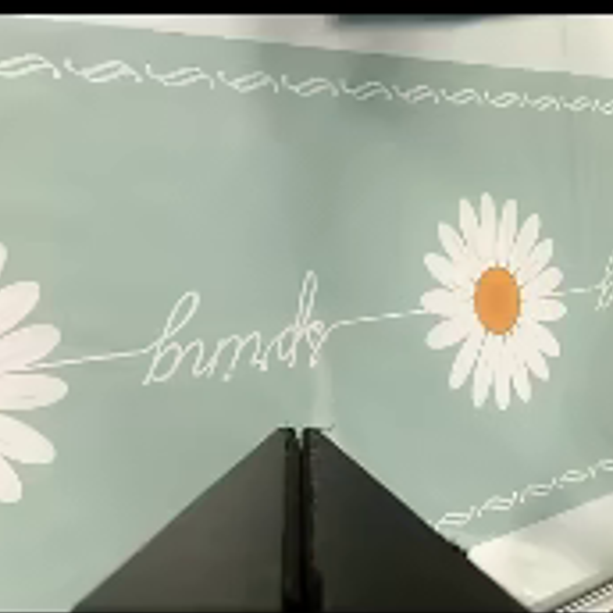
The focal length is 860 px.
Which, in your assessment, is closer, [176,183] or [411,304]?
[176,183]

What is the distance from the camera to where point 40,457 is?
1.058 ft

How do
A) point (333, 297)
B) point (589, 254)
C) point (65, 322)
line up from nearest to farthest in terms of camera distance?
point (65, 322) → point (333, 297) → point (589, 254)

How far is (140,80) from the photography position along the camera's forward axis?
0.356 meters

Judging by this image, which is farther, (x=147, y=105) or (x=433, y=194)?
(x=433, y=194)

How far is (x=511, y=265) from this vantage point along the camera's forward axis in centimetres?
49.0

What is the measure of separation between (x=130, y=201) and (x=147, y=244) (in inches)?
0.74

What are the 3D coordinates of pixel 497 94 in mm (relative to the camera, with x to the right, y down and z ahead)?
(108, -120, 487)

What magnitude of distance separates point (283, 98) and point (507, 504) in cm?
25.6

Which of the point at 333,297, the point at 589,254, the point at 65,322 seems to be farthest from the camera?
the point at 589,254

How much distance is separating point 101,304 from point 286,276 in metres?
0.092

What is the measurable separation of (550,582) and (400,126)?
0.919 ft

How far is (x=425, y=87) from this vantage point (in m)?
0.454

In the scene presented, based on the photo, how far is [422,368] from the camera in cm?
44.5

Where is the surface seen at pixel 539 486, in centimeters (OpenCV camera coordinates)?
(13.7, 10.5, 49.8)

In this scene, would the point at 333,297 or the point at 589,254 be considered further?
the point at 589,254

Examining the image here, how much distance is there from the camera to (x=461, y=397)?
1.514 feet

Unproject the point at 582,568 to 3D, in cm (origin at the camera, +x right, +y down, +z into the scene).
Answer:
(17.0, 16.1, 52.1)

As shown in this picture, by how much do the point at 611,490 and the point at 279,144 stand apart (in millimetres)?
316

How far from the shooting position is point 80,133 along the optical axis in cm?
33.9

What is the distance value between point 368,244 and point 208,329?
0.333 feet

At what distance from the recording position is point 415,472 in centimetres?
43.9

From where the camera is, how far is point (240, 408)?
0.377 m
